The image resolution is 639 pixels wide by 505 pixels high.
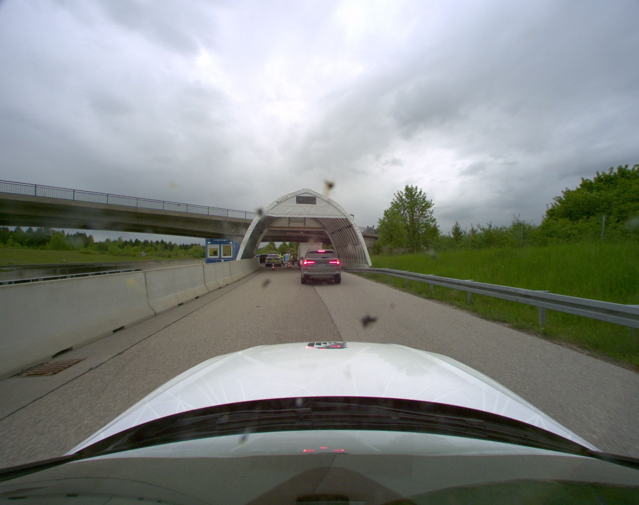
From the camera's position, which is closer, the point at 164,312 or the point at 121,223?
the point at 164,312

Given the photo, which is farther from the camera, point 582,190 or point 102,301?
point 582,190

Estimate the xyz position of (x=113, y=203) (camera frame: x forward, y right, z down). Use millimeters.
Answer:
(26004, -22878, -5109)

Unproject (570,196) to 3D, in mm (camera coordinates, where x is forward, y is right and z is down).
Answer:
(16020, 16532, -3584)

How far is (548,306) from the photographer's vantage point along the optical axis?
445 centimetres

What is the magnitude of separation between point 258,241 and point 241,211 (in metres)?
8.49

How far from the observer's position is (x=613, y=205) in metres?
13.7

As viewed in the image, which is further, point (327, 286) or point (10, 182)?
point (10, 182)

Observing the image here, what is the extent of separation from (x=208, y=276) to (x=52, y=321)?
623 cm

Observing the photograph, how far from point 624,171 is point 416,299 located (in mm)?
18853

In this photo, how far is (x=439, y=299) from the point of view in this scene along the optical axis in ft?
25.7

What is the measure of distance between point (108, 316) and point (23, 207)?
104 feet

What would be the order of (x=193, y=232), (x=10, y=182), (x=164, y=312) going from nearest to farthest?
1. (x=164, y=312)
2. (x=10, y=182)
3. (x=193, y=232)

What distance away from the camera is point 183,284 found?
26.0 feet

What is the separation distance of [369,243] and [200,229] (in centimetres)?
3272

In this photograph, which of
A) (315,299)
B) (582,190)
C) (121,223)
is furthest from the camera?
(121,223)

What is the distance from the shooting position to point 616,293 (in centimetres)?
539

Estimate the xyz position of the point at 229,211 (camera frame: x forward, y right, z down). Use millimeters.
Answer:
(33178, -13134, -5474)

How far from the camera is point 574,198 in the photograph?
1539 centimetres

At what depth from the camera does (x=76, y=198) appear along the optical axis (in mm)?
24324

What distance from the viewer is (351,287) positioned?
35.0 feet

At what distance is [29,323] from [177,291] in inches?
158

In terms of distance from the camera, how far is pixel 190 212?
30326 millimetres
